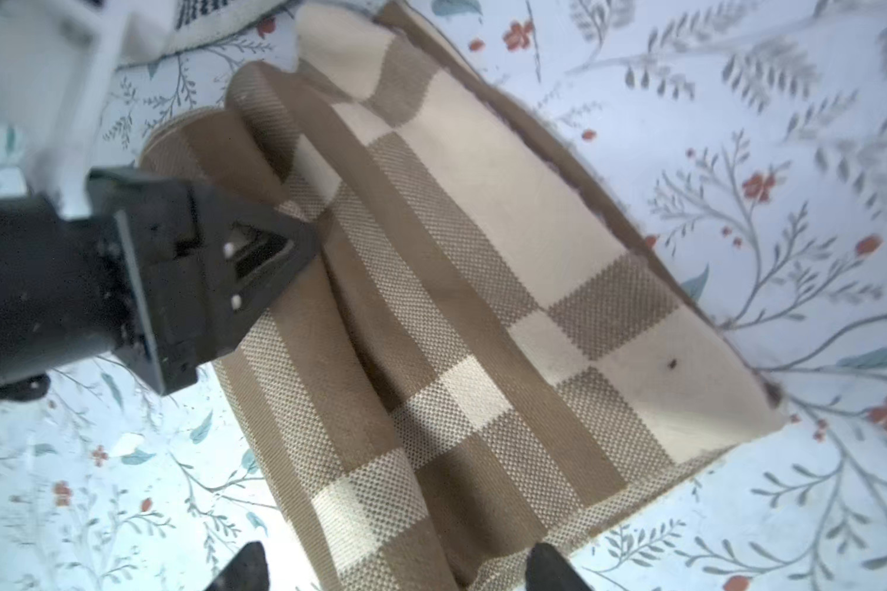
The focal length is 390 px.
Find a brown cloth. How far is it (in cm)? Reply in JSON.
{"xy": [479, 385], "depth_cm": 20.2}
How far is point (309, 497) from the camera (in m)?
0.176
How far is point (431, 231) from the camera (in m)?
0.214
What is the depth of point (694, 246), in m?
0.192
